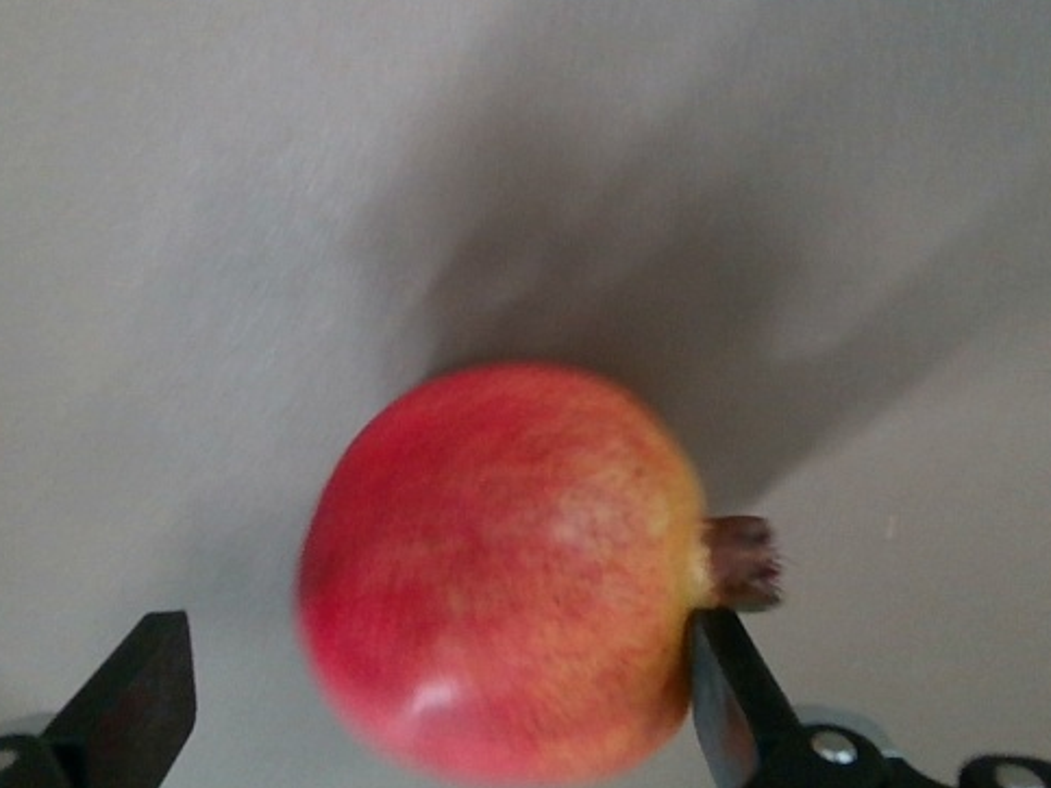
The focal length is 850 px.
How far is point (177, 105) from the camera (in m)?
0.17
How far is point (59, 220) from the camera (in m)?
0.18
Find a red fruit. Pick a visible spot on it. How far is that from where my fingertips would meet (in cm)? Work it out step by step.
Where the fingertips would meet: at (441, 625), depth: about 16.4 cm
Red fruit: at (514, 553), depth: about 13.1 cm
Forward = object depth - fingertip depth = 13.1 - 16.4 = -3.3 cm
Right of the fingertips: about 1.4 cm
Down from the fingertips: about -2.3 cm
Total distance = sqrt(forward^2 + right^2 + down^2) = sqrt((-3.3)^2 + 1.4^2 + (-2.3)^2) = 4.3 cm
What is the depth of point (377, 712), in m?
0.14
